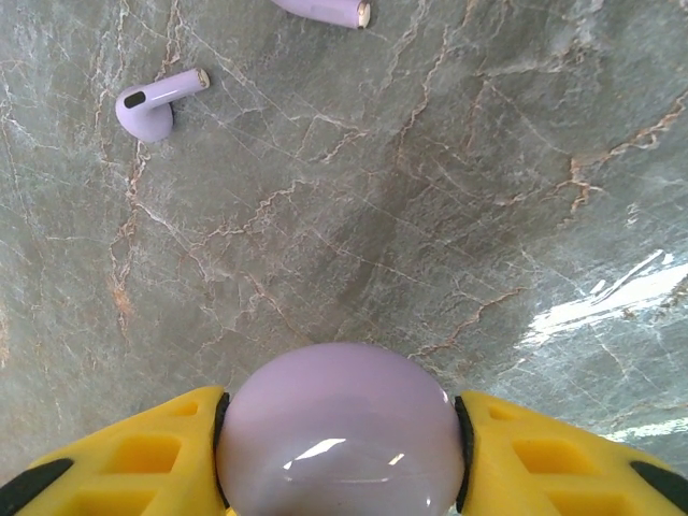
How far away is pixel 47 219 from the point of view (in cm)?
18.8

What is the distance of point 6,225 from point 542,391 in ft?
0.807

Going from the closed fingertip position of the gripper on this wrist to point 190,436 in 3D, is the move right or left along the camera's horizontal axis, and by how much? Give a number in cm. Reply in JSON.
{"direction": "left", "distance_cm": 2.7}

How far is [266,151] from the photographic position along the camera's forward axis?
4.95 inches

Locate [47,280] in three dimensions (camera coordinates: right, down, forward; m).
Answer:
(-0.155, 0.013, 0.214)

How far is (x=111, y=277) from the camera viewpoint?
0.191 meters

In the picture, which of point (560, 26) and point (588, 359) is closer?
point (560, 26)

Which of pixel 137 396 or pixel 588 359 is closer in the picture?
pixel 588 359

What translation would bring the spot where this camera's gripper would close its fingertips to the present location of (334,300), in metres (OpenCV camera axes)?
(-0.005, -0.019, 0.051)

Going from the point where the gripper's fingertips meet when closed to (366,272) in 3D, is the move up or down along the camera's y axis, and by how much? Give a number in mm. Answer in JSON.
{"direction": "up", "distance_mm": 29}

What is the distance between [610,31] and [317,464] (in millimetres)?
98

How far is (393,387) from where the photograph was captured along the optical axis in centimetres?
7.5

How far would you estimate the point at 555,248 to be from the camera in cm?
10.7

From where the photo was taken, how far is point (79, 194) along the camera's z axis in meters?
0.170

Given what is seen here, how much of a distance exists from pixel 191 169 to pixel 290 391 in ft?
0.312

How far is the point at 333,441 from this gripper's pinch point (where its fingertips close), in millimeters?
24

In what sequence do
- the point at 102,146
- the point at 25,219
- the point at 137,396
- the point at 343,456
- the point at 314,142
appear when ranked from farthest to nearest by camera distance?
the point at 137,396 → the point at 25,219 → the point at 102,146 → the point at 314,142 → the point at 343,456

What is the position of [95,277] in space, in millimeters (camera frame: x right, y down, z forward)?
(-119, 11, 196)

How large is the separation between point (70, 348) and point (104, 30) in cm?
19.1

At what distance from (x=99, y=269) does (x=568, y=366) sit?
0.193 m

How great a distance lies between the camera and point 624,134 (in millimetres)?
89

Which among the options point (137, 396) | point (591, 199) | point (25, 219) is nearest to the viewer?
point (591, 199)

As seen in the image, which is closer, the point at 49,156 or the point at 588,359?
the point at 588,359

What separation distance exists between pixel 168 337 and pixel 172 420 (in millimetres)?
133

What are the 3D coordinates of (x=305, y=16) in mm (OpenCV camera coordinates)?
(-10, -57, 100)

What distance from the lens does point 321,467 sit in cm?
7.0

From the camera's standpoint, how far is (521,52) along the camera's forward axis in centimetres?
8.9
